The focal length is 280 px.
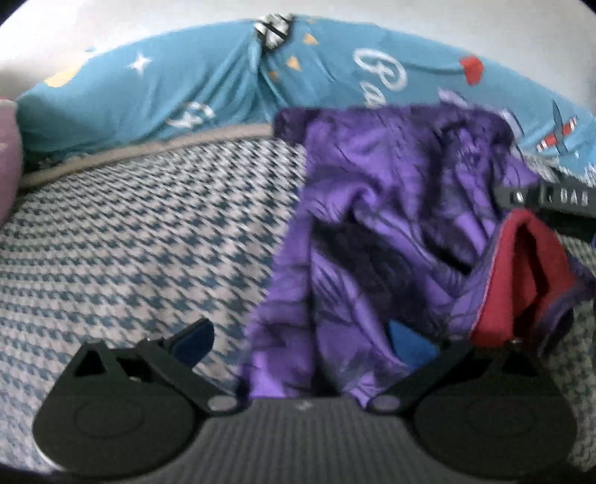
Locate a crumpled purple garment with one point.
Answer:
(373, 209)

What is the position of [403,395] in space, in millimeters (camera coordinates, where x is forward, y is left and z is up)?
(61, -25, -35)

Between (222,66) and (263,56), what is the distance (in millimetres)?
59

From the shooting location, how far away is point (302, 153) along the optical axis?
0.334m

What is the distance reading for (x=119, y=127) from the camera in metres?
0.334

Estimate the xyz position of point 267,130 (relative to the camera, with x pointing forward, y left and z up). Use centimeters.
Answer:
(35.8, 5.1, 17.6)

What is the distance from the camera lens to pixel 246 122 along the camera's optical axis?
364mm

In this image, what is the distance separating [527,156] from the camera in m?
0.401

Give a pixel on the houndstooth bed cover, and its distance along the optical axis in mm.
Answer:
[130, 242], 248 mm

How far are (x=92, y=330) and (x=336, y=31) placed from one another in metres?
0.471

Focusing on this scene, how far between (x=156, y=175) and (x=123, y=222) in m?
0.080

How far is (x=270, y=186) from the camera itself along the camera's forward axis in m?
0.292

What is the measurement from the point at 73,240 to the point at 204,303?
0.204 meters

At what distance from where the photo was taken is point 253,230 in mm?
257

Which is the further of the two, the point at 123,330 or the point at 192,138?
the point at 192,138

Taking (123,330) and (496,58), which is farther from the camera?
(496,58)

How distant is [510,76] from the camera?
329mm

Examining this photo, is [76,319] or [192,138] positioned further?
[192,138]

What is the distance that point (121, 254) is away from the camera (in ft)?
0.785
